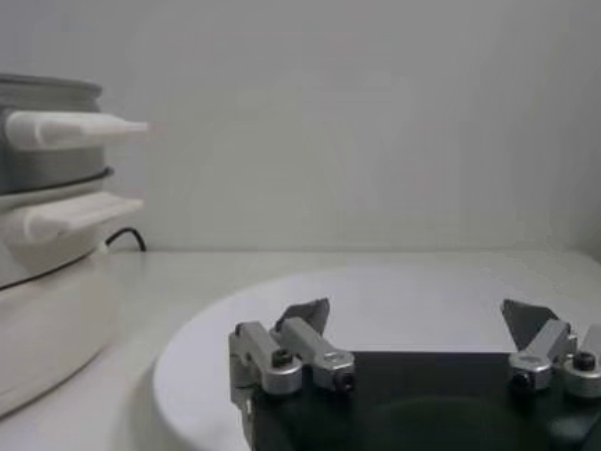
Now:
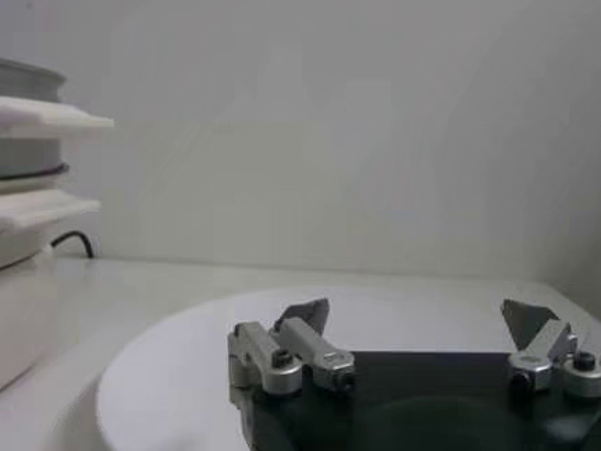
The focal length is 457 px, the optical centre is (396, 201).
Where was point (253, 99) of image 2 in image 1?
[278, 89]
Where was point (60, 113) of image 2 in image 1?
[99, 122]
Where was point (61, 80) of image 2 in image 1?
[98, 90]
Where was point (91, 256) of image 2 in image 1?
[143, 250]
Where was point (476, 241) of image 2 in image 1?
[507, 212]
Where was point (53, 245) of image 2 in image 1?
[107, 243]
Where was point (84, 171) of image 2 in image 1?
[128, 171]
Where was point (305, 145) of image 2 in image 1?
[331, 129]
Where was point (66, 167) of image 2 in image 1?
[110, 171]
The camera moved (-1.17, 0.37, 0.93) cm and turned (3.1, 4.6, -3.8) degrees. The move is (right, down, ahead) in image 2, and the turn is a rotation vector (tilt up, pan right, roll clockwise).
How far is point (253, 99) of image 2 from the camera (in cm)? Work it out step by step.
Match in image 1: (278, 89)
Lens distortion: small
Corrected for the turn = (278, 89) rotated by (-3.1, -4.6, 3.8) degrees = (247, 104)
Disparity in x = 247 − 253 = -6 px, too small to triangulate
Depth ≈ 61.4 cm
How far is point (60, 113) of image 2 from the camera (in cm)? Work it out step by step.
Match in image 1: (99, 122)
Lens distortion: small
Corrected for the turn = (99, 122) rotated by (-3.1, -4.6, 3.8) degrees = (53, 122)
Disparity in y = 122 − 113 = 9 px, too small to triangulate
Depth ≈ 28.1 cm
